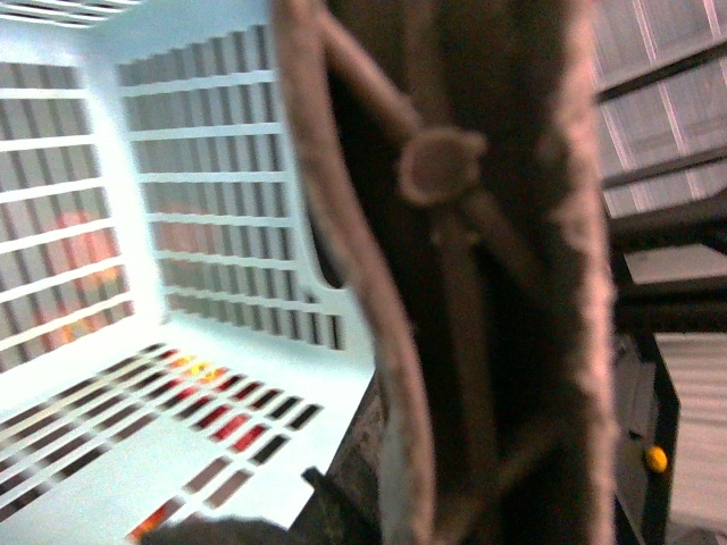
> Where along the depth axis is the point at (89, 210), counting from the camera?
290 millimetres
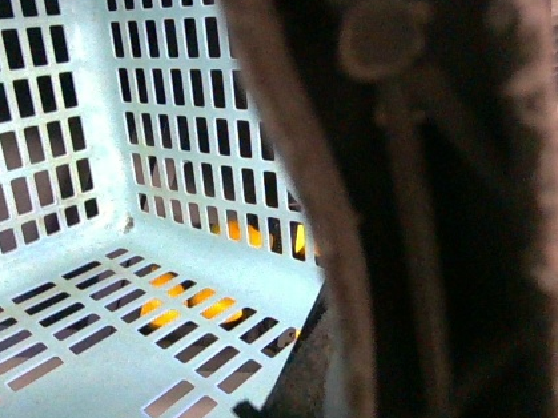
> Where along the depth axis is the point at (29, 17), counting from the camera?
293 millimetres
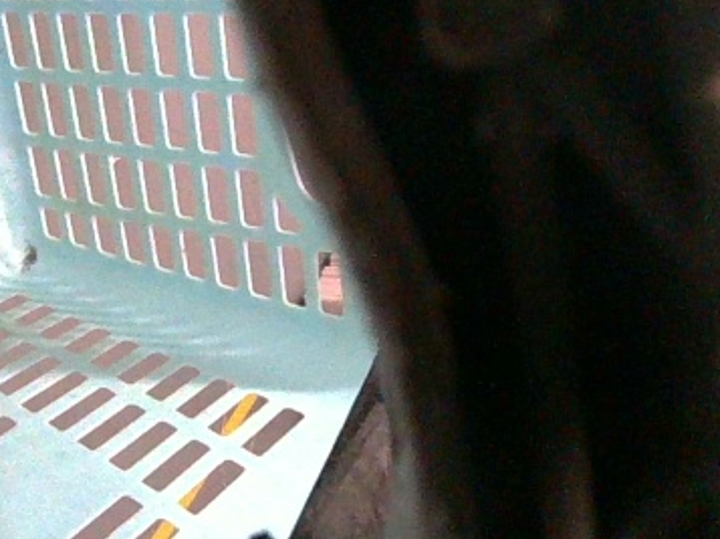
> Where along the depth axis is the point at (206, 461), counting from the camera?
256 millimetres
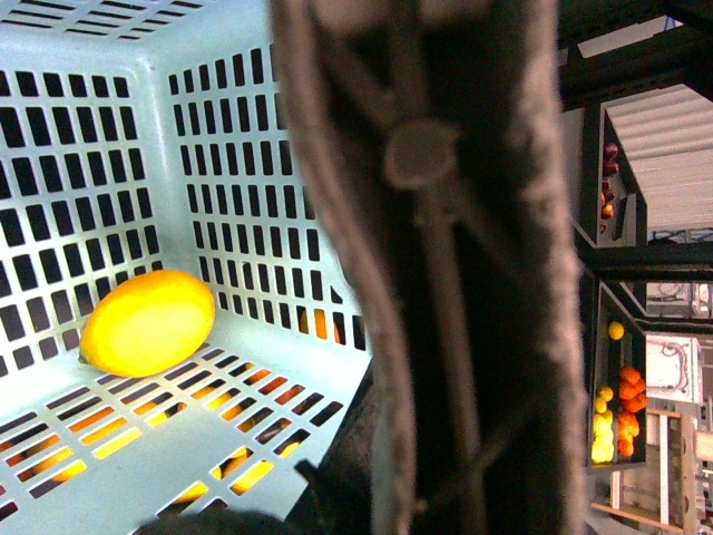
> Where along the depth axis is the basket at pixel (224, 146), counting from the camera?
287 millimetres
